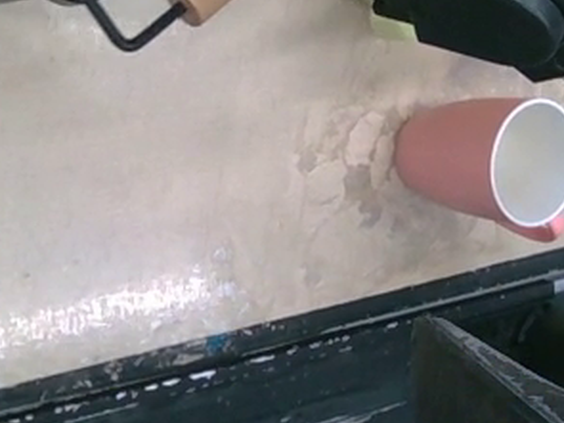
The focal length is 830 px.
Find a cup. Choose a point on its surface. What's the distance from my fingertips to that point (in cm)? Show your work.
Where the fingertips would meet: at (170, 328), depth ≈ 14.8 cm
Cup: at (484, 150), depth ≈ 51.0 cm
Forward = object depth - fingertip depth = 51.0 - 14.8 = 36.2 cm
Right of the fingertips ≈ 17.7 cm
Down from the fingertips ≈ -5.0 cm
Total distance = √(forward² + right² + down²) = √(36.2² + 17.7² + (-5.0)²) = 40.6 cm
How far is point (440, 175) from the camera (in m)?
0.555
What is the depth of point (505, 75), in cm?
64.4
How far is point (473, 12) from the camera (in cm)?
19.3
